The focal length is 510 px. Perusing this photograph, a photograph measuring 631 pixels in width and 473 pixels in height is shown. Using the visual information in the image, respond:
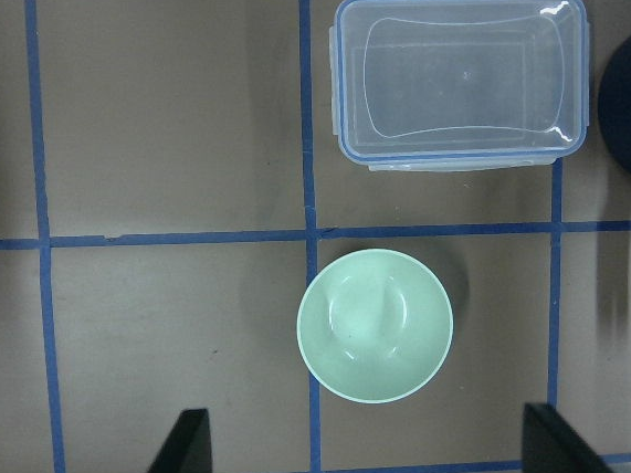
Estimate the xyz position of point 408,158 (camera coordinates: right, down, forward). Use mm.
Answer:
(73, -61, 403)

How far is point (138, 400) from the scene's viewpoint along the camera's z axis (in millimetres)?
491

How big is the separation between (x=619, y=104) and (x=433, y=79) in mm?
182

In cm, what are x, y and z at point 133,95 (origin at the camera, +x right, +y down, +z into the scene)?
(-16.4, -12.7, 46.4)

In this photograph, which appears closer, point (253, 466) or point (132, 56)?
point (132, 56)

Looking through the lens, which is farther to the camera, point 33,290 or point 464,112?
point 33,290

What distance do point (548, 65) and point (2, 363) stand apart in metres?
0.54

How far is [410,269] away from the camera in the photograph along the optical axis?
45.0cm

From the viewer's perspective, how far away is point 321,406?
49.9 cm

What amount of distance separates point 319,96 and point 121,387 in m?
0.33

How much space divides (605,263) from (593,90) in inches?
6.56

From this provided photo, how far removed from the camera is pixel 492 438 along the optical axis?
0.51m

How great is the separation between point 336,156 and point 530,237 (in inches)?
7.97

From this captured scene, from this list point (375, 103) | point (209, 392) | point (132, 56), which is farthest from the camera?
point (209, 392)

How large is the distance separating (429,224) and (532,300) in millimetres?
126

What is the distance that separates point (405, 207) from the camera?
484mm

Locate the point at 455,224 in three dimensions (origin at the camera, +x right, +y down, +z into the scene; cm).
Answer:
(13.4, -1.1, 48.7)

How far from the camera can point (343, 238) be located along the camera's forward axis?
1.590 feet

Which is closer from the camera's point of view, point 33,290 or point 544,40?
point 544,40

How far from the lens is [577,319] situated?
500 mm

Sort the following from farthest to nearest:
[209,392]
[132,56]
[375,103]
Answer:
[209,392] → [132,56] → [375,103]

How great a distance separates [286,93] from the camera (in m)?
0.47

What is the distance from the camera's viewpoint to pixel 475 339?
499 mm
